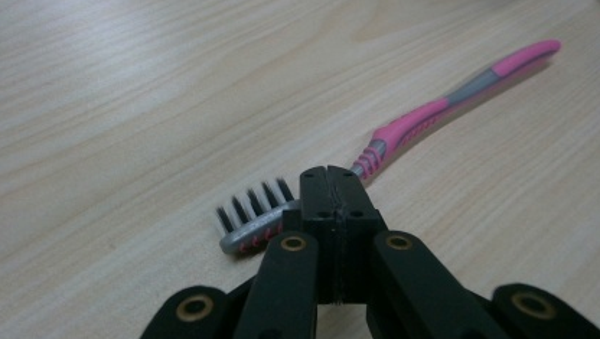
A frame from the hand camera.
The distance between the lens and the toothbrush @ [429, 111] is 0.133 m.
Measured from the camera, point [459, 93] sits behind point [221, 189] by 0.022 m.
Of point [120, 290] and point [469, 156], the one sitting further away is point [469, 156].
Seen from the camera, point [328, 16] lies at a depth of 0.166 m.
